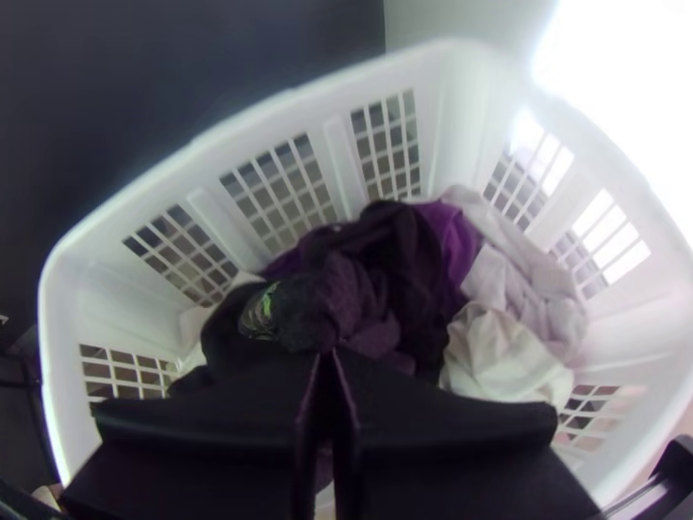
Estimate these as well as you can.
Measured from the camera, the basket at pixel (209, 226) is 34.2 cm away.
Measured in 3D, the distance from the spot at pixel (238, 229) to the spot at pixel (597, 332) is 42.7 cm.
distance from the spot at pixel (506, 93) to the basket at pixel (209, 226) is roughly 35.6 cm
The spot at pixel (487, 30) appears at a camera distance of 51.1 cm.
The spot at pixel (602, 213) appears at a camera distance of 25.4 cm.
In this image, the depth of the spot at pixel (429, 219) is roughly 39.4 cm.
Between the spot at pixel (433, 131) and the spot at pixel (429, 219), the distance is 11.1 cm.
The z-distance from the camera to the spot at pixel (238, 229) is 36.8 cm.
